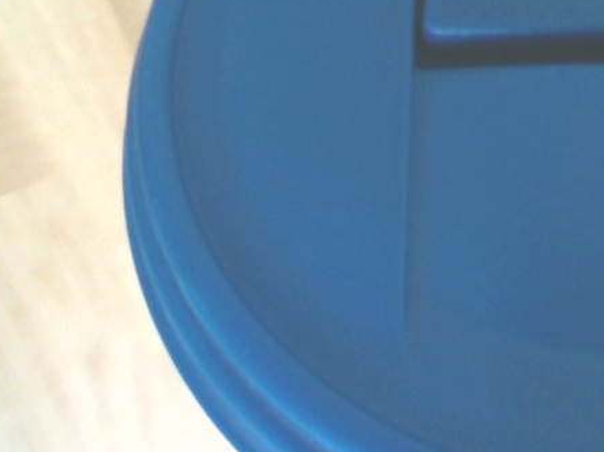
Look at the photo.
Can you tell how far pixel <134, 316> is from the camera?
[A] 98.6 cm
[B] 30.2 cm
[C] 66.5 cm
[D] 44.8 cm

[D]

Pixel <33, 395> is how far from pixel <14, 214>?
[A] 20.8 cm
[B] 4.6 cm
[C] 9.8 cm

[C]

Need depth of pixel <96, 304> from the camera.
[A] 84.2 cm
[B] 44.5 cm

[B]

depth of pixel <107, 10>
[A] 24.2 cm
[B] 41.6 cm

[B]

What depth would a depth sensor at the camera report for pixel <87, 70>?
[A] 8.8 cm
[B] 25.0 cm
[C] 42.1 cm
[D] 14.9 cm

[C]

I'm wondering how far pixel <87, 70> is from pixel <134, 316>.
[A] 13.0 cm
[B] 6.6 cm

[A]

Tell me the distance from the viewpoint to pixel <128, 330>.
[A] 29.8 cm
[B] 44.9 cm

[B]

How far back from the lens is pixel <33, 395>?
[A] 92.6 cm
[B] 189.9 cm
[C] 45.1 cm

[C]

